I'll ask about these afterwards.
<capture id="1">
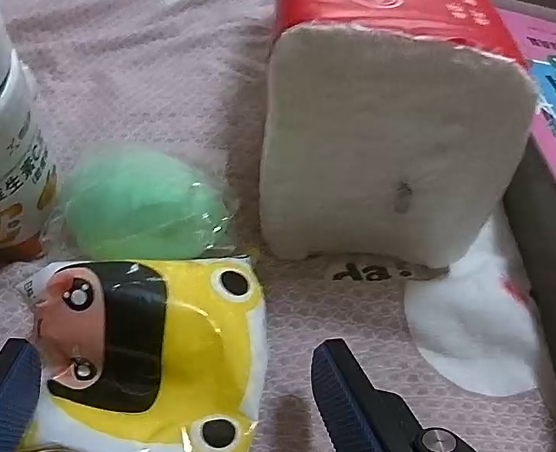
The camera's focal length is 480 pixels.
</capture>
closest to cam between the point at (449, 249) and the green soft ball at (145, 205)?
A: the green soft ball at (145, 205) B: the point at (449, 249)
A: the green soft ball at (145, 205)
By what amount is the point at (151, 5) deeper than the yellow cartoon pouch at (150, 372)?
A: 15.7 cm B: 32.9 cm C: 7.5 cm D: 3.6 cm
A: 15.7 cm
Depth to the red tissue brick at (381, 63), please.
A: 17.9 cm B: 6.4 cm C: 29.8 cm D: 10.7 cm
D: 10.7 cm
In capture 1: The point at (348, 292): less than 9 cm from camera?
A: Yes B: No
B: No
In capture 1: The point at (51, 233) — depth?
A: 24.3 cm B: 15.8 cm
B: 15.8 cm
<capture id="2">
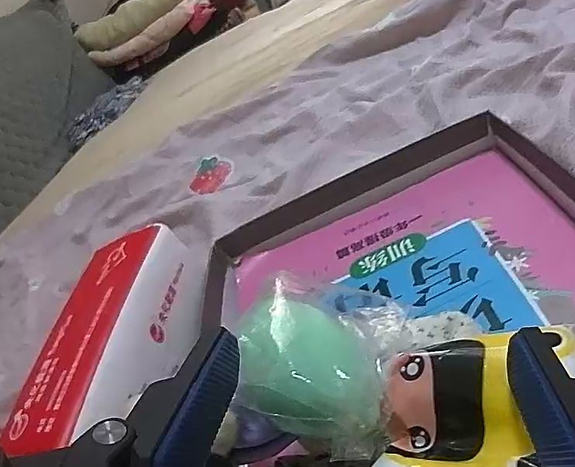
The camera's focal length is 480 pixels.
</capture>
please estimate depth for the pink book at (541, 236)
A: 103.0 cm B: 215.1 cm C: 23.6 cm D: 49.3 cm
C: 23.6 cm
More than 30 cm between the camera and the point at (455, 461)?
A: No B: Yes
A: No
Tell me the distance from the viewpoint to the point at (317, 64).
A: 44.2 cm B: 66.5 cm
B: 66.5 cm
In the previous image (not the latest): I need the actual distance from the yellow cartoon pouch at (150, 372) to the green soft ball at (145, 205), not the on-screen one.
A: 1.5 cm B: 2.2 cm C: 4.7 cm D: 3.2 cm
C: 4.7 cm
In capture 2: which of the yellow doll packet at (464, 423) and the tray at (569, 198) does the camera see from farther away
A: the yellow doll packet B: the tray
B: the tray
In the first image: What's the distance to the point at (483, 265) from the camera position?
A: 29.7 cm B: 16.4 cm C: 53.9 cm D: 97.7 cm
B: 16.4 cm
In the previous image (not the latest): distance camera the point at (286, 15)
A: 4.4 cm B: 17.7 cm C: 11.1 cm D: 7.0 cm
C: 11.1 cm
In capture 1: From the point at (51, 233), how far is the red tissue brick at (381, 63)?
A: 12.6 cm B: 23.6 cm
A: 12.6 cm
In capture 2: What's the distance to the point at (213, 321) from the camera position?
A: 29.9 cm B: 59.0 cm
A: 29.9 cm
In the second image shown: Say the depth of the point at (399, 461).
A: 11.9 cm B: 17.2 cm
A: 11.9 cm
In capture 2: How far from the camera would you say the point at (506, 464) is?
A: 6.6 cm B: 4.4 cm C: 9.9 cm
C: 9.9 cm
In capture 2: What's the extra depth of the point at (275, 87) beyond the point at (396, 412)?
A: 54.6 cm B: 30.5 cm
A: 54.6 cm
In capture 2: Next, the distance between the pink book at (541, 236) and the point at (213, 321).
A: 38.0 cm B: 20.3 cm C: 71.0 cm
B: 20.3 cm
